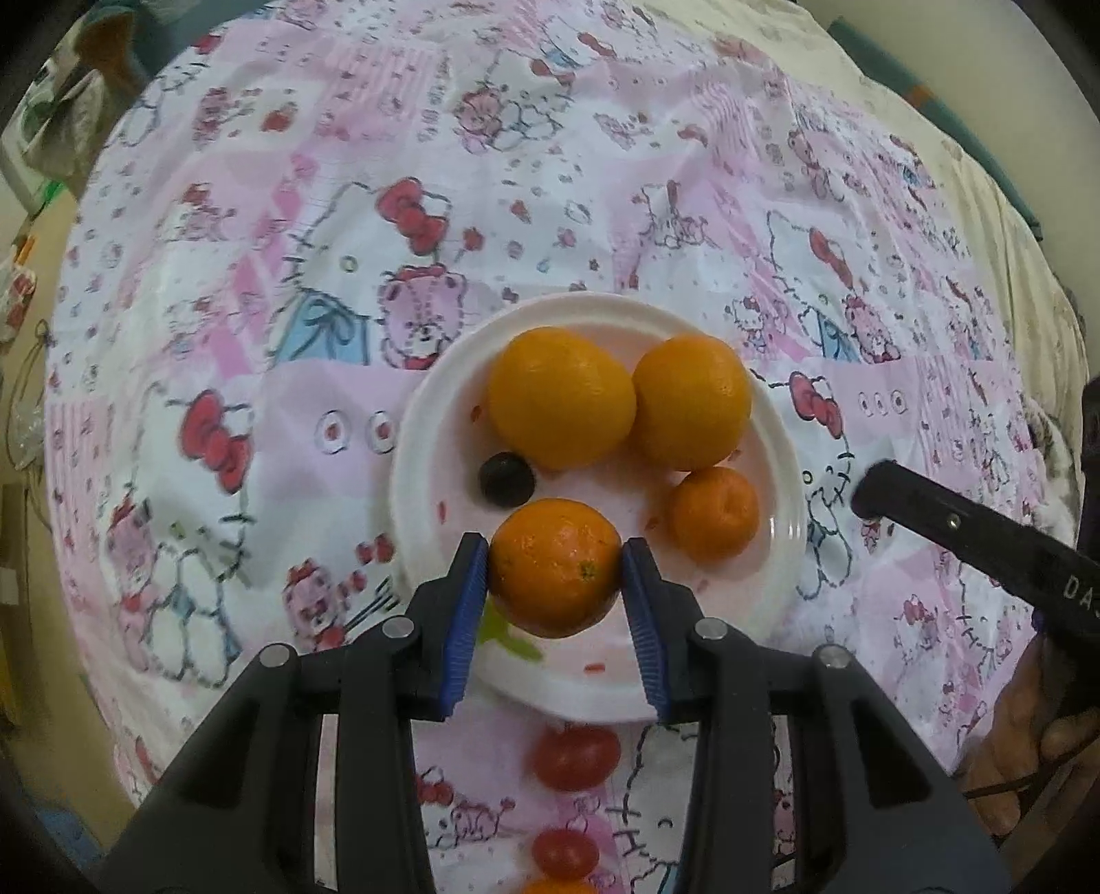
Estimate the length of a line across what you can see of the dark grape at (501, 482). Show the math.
True size ≈ 2.5 cm
Endpoints: (480, 493), (532, 468)
Size in the image = sqrt((532 - 480)^2 + (493 - 468)^2) = 58 px
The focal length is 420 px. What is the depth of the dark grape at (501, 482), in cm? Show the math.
Depth = focal length * true size / size in the image = 420 * 2.5 / 58 = 18.1 cm
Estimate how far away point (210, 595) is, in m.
0.130
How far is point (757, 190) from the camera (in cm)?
28.7
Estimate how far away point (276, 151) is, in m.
0.188
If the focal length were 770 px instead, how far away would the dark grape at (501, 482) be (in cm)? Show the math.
Depth = focal length * true size / size in the image = 770 * 2.5 / 58 = 33.2 cm
